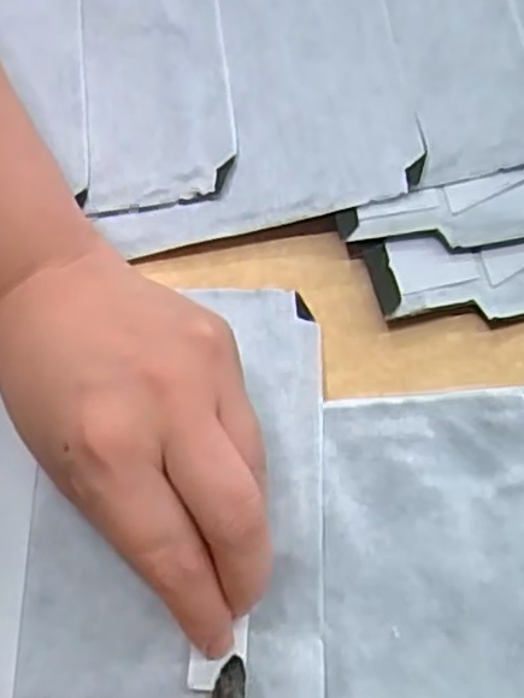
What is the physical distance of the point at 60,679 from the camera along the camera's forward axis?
0.273 m

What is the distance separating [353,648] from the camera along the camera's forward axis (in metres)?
0.271

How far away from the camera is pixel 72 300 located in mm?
264

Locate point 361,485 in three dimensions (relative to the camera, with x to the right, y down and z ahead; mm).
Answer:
(37, 50, 288)

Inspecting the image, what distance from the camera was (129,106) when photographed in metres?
0.320

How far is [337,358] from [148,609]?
11.3 cm

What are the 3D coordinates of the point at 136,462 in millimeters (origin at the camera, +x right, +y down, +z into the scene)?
(-37, 33, 233)

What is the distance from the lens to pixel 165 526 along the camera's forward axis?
0.235 meters

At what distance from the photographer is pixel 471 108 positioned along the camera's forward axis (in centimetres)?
31.5

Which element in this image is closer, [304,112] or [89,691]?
[89,691]

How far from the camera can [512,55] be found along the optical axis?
318 mm

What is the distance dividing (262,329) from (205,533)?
9.6 cm

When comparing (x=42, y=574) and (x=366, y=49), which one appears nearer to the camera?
(x=42, y=574)

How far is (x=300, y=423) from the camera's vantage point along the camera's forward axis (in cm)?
29.4

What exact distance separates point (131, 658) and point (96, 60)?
0.758 ft

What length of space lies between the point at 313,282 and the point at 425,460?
82 mm

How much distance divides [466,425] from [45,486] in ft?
0.511

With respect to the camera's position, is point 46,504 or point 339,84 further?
point 339,84

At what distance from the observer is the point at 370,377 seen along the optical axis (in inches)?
11.89

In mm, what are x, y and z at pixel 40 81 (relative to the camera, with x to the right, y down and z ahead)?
(-91, -110, 318)
